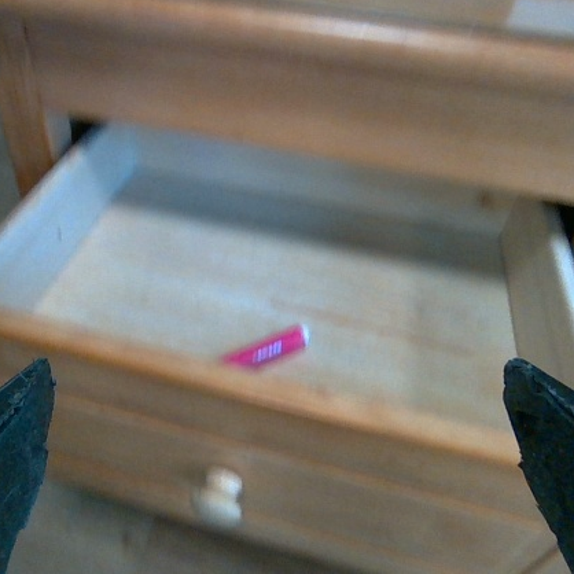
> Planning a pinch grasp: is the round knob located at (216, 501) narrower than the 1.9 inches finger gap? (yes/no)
Yes
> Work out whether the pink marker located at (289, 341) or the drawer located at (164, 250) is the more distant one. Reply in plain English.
As for the pink marker located at (289, 341) and the drawer located at (164, 250), the farther away is the drawer.
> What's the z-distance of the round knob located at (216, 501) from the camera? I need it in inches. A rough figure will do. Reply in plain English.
The distance between the lens and the round knob located at (216, 501) is 10 inches.
